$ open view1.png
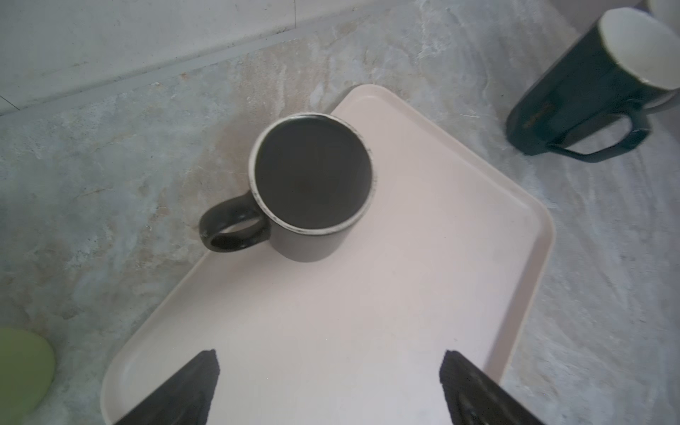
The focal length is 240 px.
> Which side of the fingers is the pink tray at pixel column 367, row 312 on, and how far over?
Close to 3.9 centimeters to the right.
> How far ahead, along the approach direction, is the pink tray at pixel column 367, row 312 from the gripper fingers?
10.3 centimeters in the pointing direction.
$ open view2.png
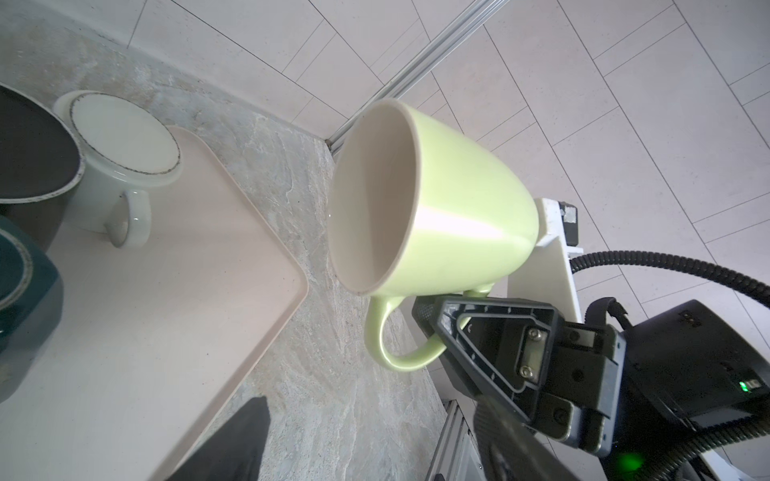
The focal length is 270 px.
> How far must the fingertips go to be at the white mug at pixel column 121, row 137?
The fingertips are 26.9 centimeters from the white mug at pixel column 121, row 137.
